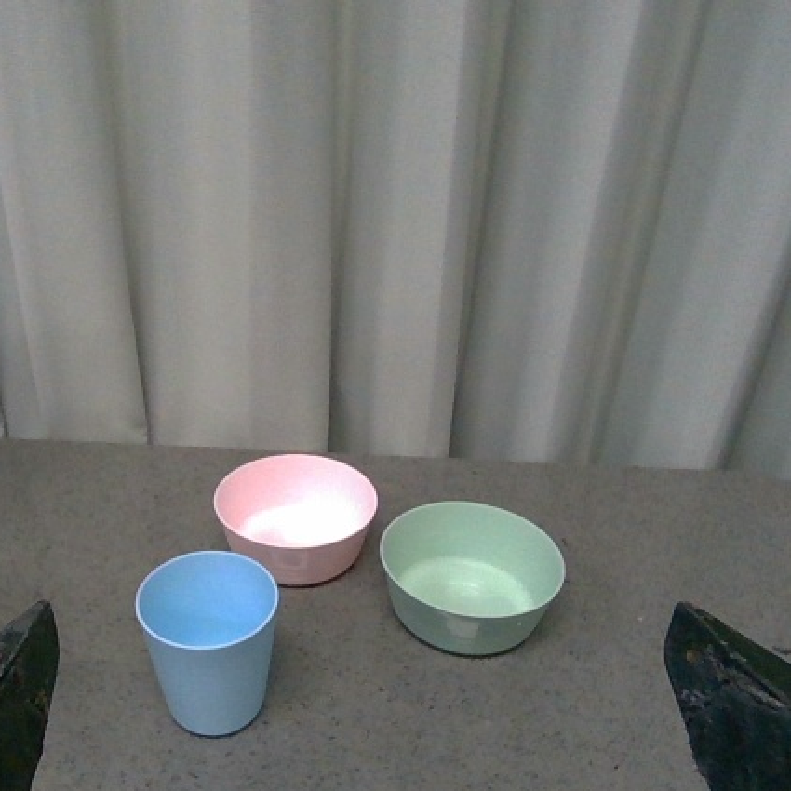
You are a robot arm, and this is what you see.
Next: overall length of the cup at pixel (x=207, y=603). [cm]
10.3cm
width of the cup at pixel (x=207, y=603) (cm)?
6.4cm
